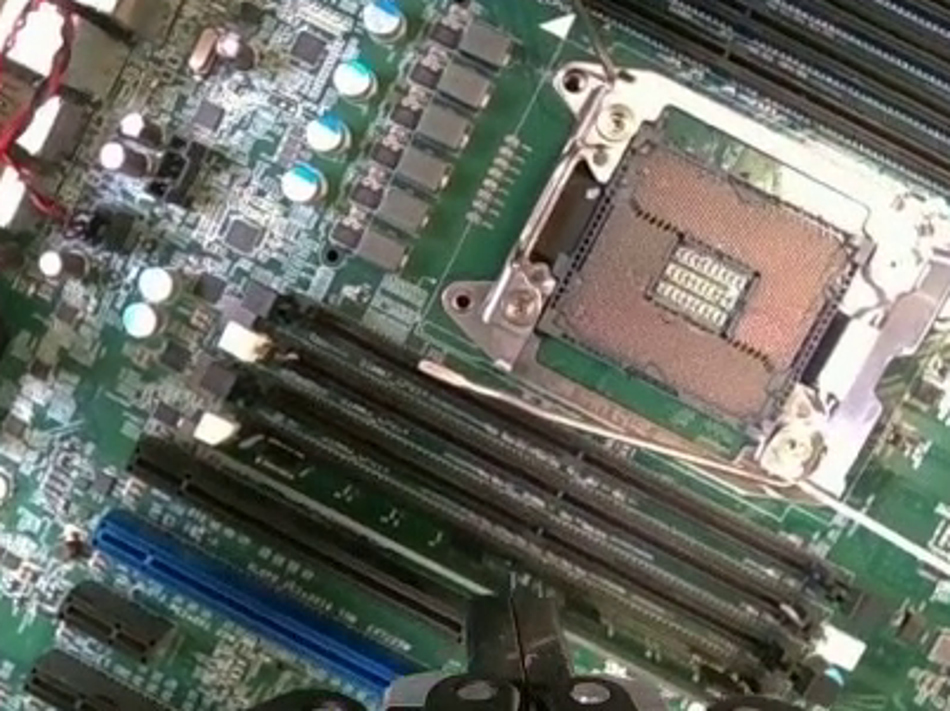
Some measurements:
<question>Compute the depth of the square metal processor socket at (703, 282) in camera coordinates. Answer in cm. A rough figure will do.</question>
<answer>21 cm</answer>
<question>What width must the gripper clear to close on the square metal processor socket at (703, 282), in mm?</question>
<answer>57 mm</answer>
